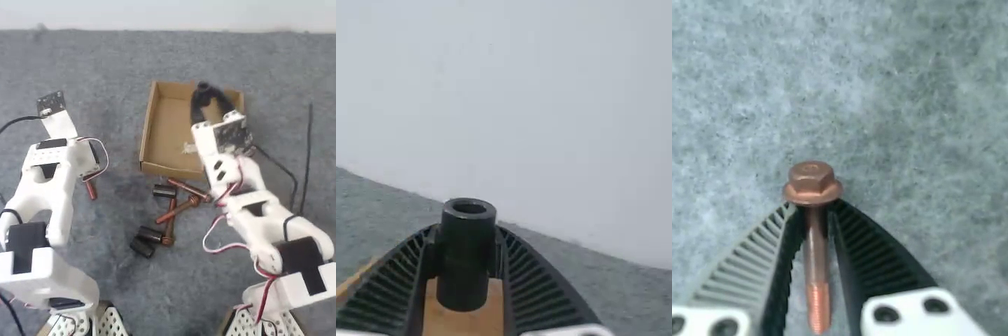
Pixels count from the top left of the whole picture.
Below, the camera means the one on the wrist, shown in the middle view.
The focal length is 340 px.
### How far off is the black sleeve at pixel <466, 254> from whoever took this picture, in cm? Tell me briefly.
The camera is separated from the black sleeve at pixel <466, 254> by 11.0 cm.

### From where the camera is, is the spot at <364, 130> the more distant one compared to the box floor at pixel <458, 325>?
yes

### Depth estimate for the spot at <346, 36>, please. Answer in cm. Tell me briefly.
From where the picture was taken, the spot at <346, 36> is about 34.8 cm away.

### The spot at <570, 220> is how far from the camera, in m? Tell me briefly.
The range from the camera to the spot at <570, 220> is 0.365 m.

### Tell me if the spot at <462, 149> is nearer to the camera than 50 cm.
yes

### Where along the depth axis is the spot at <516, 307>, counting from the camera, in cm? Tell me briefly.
The camera is separated from the spot at <516, 307> by 8.3 cm.

